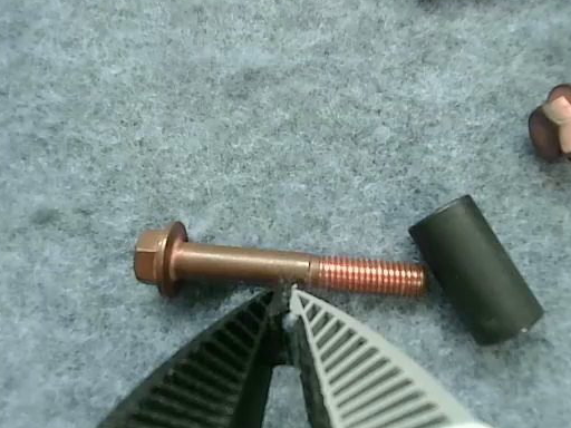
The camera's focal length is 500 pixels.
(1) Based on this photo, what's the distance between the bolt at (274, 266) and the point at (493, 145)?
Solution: 6.7 centimeters.
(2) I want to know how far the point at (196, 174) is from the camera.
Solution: 14.7 centimeters.
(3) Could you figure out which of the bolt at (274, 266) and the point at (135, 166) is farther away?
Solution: The point at (135, 166).
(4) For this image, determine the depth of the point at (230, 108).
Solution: 14.7 centimeters.
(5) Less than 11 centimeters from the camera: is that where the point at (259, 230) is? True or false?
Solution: False.
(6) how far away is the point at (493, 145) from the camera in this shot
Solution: 13.3 centimeters.
